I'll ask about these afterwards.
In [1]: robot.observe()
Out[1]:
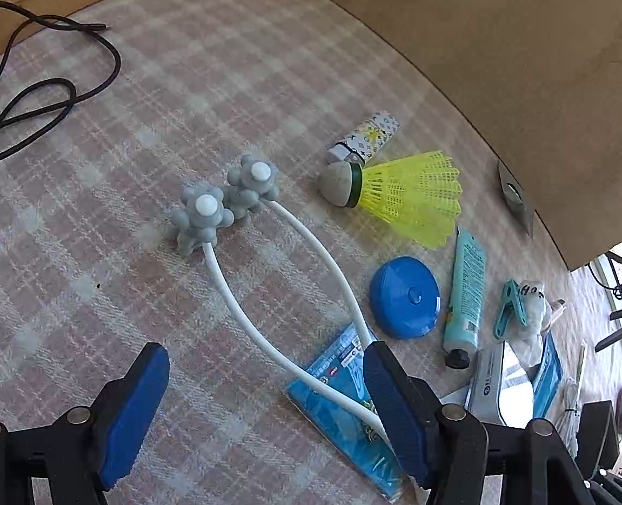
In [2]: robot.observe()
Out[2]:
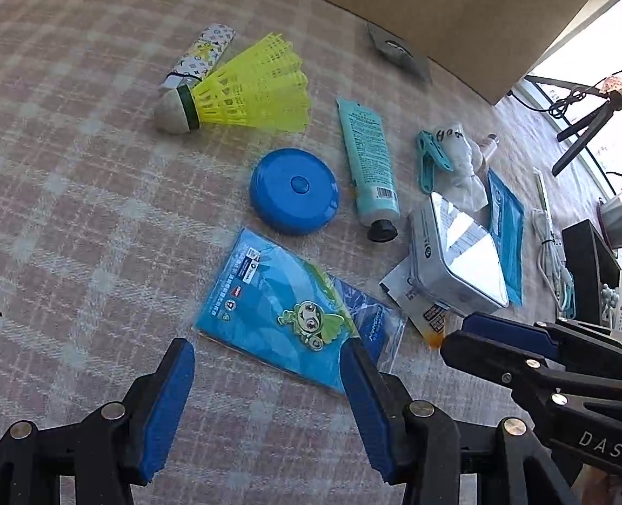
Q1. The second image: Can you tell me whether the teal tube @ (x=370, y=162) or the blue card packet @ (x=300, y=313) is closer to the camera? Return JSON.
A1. {"estimate": "blue card packet"}

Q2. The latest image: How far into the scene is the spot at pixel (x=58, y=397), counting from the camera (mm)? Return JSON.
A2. {"estimate_mm": 98}

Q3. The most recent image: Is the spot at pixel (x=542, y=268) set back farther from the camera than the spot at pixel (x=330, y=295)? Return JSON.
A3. {"estimate": true}

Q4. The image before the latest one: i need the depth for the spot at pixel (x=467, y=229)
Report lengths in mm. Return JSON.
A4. {"estimate_mm": 240}

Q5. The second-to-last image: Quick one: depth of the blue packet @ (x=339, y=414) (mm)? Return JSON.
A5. {"estimate_mm": 144}

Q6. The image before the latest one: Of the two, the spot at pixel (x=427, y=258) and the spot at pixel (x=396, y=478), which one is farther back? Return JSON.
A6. {"estimate": "spot at pixel (x=427, y=258)"}

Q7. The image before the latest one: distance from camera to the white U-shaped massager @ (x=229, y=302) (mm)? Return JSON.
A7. {"estimate_mm": 134}

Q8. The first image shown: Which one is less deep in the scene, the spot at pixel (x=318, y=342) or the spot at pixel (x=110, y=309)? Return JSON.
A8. {"estimate": "spot at pixel (x=110, y=309)"}

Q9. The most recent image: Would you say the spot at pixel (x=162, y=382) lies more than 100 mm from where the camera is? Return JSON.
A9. {"estimate": false}

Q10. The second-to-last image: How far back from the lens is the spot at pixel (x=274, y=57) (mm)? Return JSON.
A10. {"estimate_mm": 206}

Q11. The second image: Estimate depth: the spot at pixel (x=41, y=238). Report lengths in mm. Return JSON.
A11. {"estimate_mm": 112}

